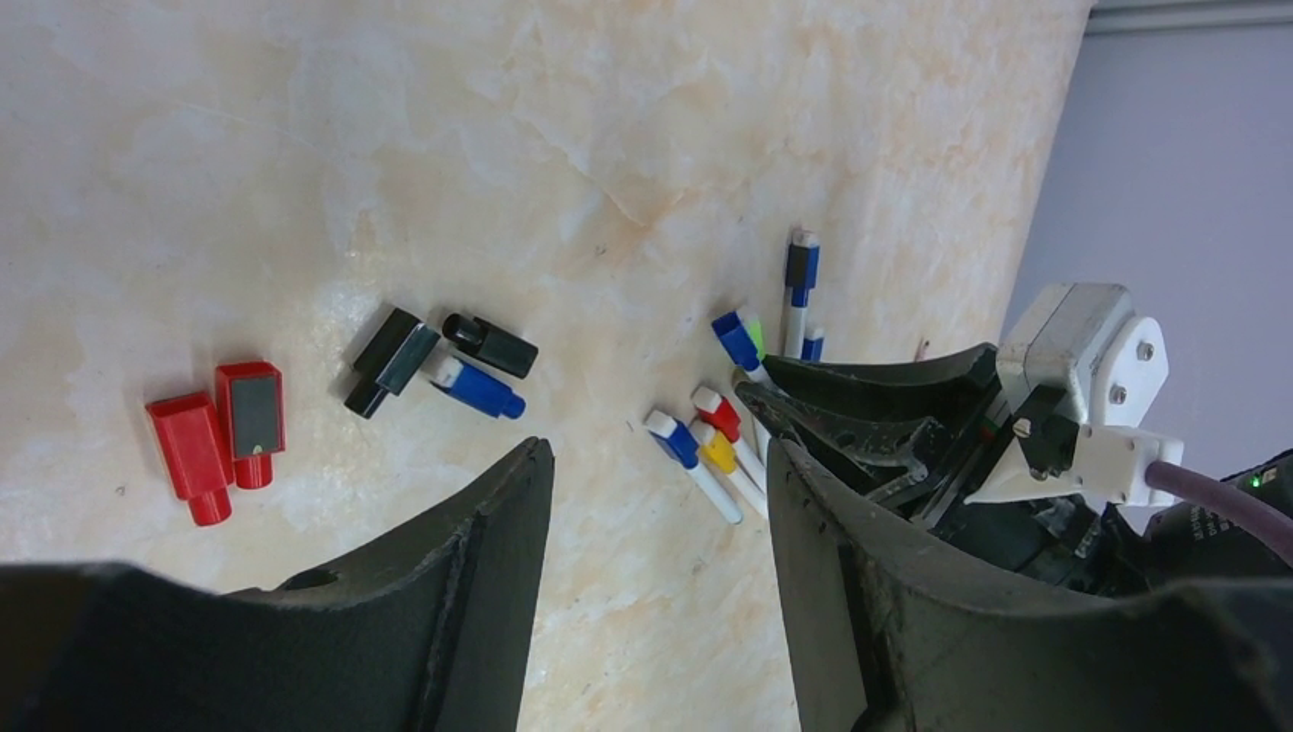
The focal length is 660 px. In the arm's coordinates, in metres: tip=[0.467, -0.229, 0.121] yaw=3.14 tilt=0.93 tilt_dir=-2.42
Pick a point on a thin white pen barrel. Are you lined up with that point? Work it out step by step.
Thin white pen barrel: at (702, 476)
Going straight down, the gripper lands at: (455, 365)
Gap right in the image: about 0.133 m
Gap up in the image: about -0.091 m
Image right, in the arm's axes = (cos(yaw), sin(yaw)) = (cos(3.14), sin(3.14)) = (-1.000, 0.002)
Image up, in the arm's axes = (-sin(yaw), cos(yaw)) = (-0.002, -1.000)
Move = gap right * image right + gap up * image up = 0.133 * (-1.000, 0.002) + (-0.091) * (-0.002, -1.000) = (-0.133, 0.091) m
Goal = tip + move = (0.467, -0.229) + (-0.133, 0.091) = (0.334, -0.138) m
Length of the move = sqrt((-0.133)^2 + 0.091^2) = 0.161 m
Lined up (within 0.02 m)? 0.161 >= 0.02, so no
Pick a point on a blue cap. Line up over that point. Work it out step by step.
Blue cap: at (729, 328)
Going straight down, the gripper lands at: (455, 365)
Gap right in the image: about 0.145 m
Gap up in the image: about -0.015 m (measured in the arm's xy plane; from this camera angle, the point appears above the landing spot)
Image right, in the arm's axes = (cos(yaw), sin(yaw)) = (cos(3.14), sin(3.14)) = (-1.000, 0.002)
Image up, in the arm's axes = (-sin(yaw), cos(yaw)) = (-0.002, -1.000)
Move = gap right * image right + gap up * image up = 0.145 * (-1.000, 0.002) + (-0.015) * (-0.002, -1.000) = (-0.145, 0.015) m
Goal = tip + move = (0.467, -0.229) + (-0.145, 0.015) = (0.322, -0.214) m
Length of the move = sqrt((-0.145)^2 + 0.015^2) = 0.146 m
Lined up already (within 0.02 m)? 0.146 >= 0.02, so no
